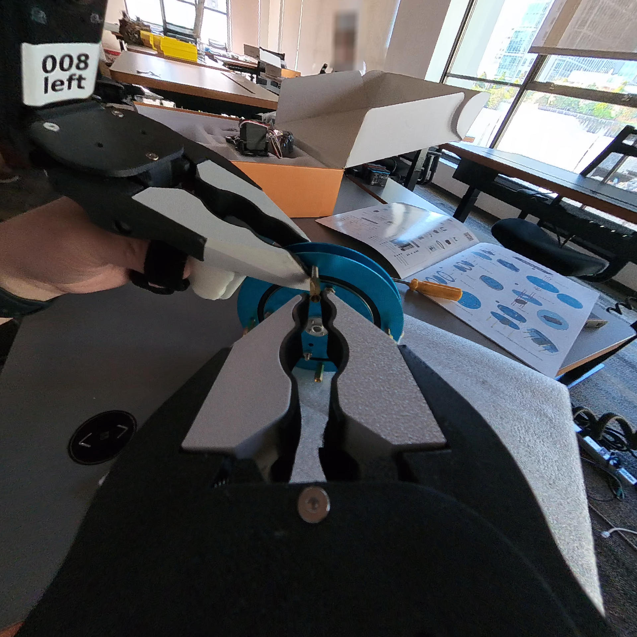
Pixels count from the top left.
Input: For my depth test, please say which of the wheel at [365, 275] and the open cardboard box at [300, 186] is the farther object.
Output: open cardboard box
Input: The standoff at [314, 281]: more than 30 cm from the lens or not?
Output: No.
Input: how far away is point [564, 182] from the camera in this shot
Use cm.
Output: 106.8
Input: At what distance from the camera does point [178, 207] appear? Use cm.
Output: 13.9
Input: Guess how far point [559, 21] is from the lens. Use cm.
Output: 250.3
